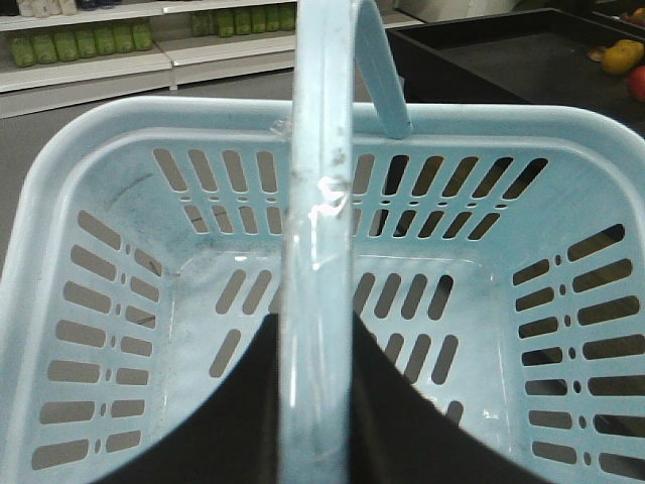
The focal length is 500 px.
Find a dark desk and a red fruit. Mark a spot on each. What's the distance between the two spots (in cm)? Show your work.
Dark desk: pixel (484, 59), depth ≈ 147.4 cm
Red fruit: pixel (637, 81), depth ≈ 128.8 cm
Offset across the image ≈ 34.8 cm
Depth offset = 147.4 - 128.8 = 18.6 cm
Distance = √(offset across the image² + depth offset²) = √(34.8² + 18.6²) = 39.5 cm
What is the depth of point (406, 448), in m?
0.068
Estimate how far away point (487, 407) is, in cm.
29.8
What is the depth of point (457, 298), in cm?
32.9
